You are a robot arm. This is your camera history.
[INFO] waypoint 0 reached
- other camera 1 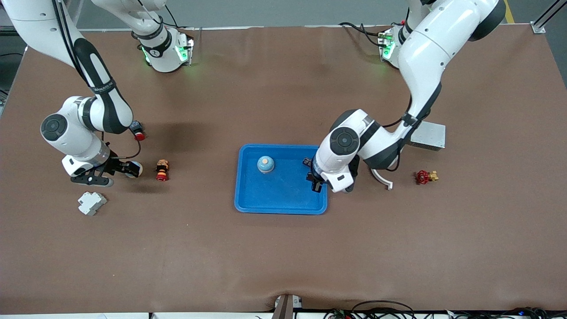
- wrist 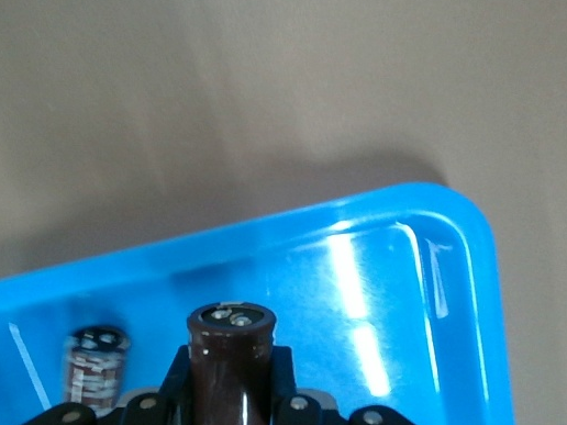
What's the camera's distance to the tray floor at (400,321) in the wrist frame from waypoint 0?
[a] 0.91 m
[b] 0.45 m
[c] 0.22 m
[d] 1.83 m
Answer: c
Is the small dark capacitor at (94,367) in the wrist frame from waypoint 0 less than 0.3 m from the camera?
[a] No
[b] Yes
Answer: b
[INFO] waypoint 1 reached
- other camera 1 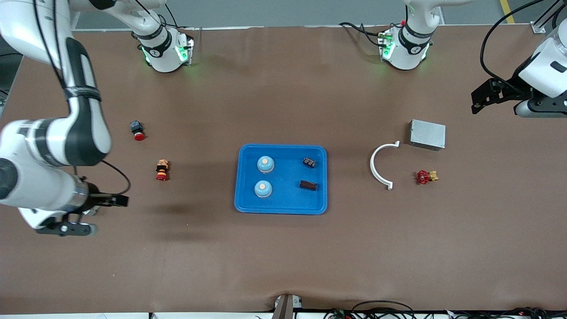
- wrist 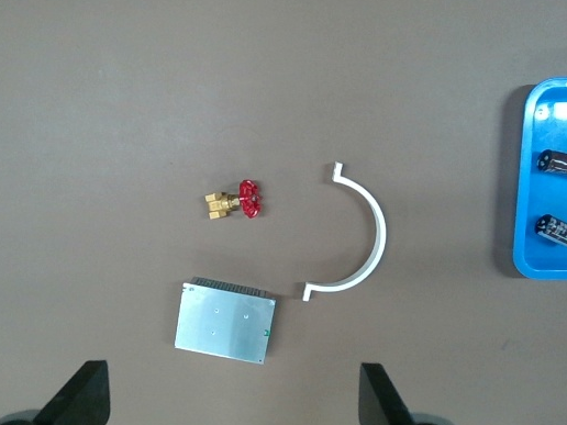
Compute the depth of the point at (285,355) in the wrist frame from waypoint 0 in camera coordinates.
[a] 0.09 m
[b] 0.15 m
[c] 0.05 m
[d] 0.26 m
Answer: b
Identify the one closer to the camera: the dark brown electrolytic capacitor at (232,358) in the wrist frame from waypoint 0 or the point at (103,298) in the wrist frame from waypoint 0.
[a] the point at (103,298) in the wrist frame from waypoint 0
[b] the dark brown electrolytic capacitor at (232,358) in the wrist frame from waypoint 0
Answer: b
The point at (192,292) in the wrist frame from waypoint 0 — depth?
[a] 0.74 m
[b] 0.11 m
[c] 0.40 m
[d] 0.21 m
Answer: d
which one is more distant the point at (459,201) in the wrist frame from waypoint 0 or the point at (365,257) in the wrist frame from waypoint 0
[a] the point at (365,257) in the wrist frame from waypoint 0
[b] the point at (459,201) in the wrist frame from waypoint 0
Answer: a
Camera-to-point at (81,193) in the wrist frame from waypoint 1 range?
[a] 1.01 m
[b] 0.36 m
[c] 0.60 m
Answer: c
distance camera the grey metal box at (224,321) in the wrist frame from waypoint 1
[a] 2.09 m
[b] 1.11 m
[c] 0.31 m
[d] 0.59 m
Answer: d
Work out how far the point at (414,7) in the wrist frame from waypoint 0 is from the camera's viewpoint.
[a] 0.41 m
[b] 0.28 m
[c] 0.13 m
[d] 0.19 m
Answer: d
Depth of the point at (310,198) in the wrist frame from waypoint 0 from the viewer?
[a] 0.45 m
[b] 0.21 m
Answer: b
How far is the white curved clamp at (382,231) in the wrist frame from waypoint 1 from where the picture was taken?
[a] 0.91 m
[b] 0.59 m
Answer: b
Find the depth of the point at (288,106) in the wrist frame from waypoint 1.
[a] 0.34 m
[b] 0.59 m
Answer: b
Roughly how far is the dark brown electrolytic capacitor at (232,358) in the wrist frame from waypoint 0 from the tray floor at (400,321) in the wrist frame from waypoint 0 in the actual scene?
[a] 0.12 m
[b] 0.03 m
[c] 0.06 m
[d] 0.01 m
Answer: a
